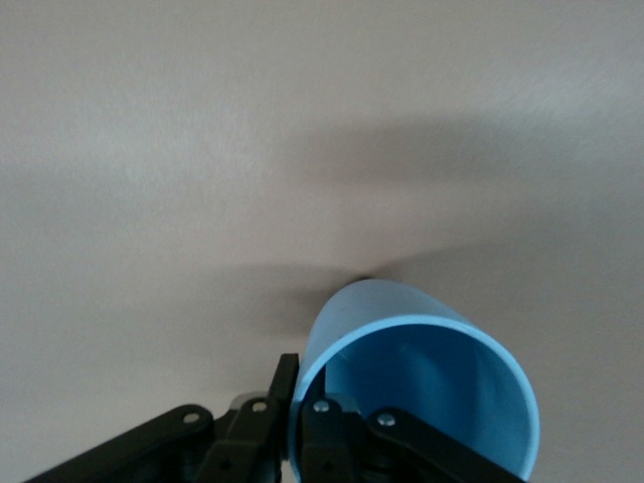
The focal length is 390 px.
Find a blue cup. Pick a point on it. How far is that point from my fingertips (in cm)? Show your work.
Where the fingertips would meet: pixel (300, 393), depth ≈ 16.4 cm
Blue cup: pixel (394, 347), depth ≈ 22.1 cm
Ahead = object depth - fingertip depth = 22.1 - 16.4 = 5.7 cm
Right of the fingertips ≈ 5.0 cm
Down from the fingertips ≈ -0.4 cm
Total distance = √(ahead² + right² + down²) = √(5.7² + 5.0² + (-0.4)²) = 7.6 cm
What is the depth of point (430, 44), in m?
0.188
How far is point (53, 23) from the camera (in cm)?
18.5
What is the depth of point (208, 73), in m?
0.190
